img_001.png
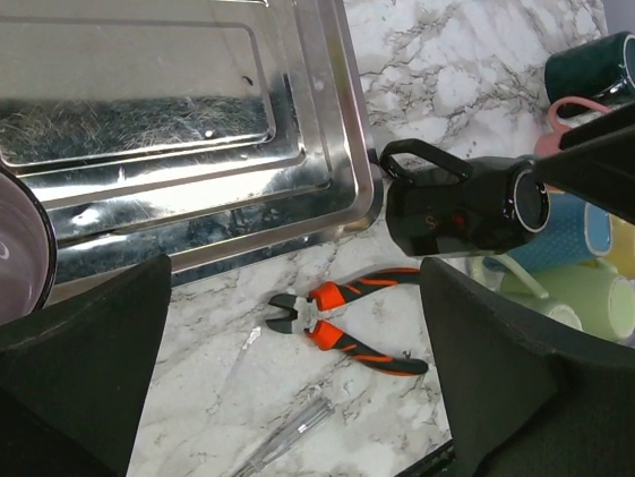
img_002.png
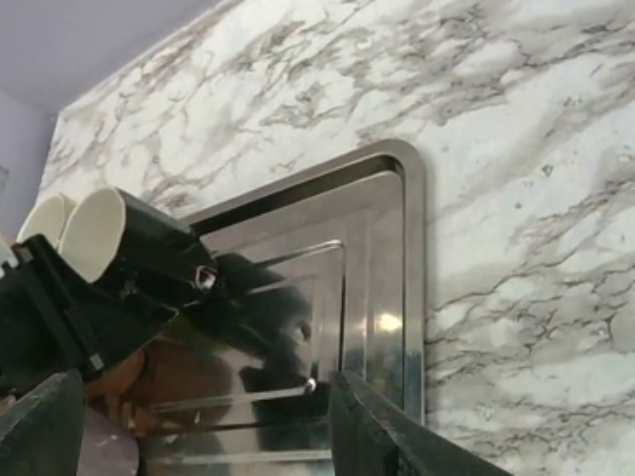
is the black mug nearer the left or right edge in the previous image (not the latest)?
Right.
